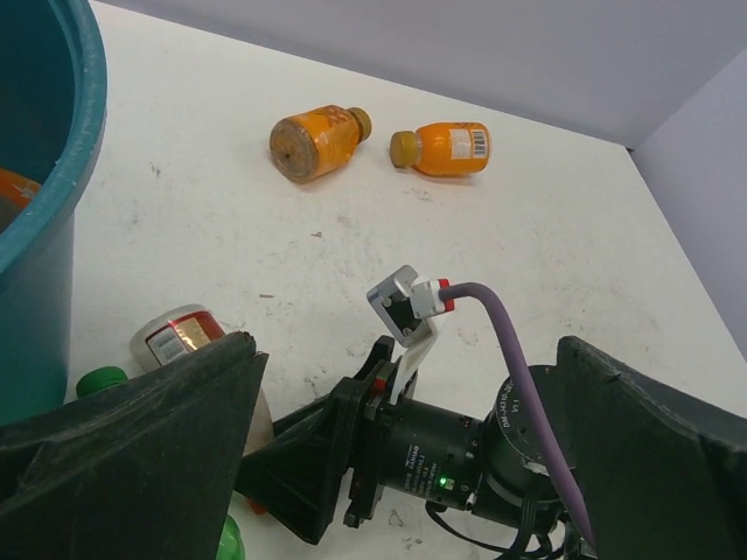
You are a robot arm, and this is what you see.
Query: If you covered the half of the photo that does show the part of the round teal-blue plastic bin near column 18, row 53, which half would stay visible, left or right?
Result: right
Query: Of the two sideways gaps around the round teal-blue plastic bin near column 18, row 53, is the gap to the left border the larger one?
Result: no
